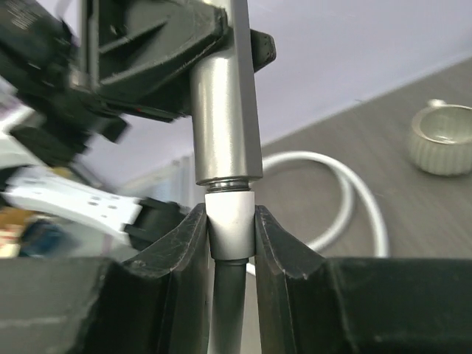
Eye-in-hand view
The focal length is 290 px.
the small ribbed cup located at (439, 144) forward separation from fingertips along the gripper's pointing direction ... 21 cm.
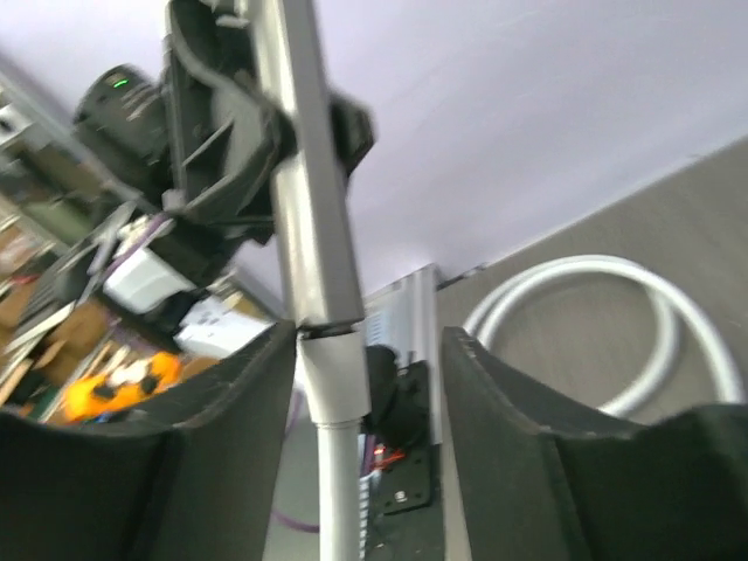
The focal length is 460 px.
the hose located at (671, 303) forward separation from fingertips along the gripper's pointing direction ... 19 cm.
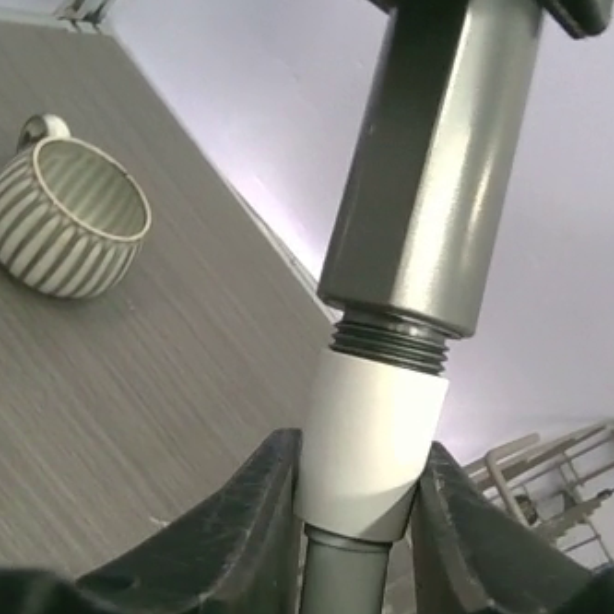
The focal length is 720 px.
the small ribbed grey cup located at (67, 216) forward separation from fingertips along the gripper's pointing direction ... 27 cm.
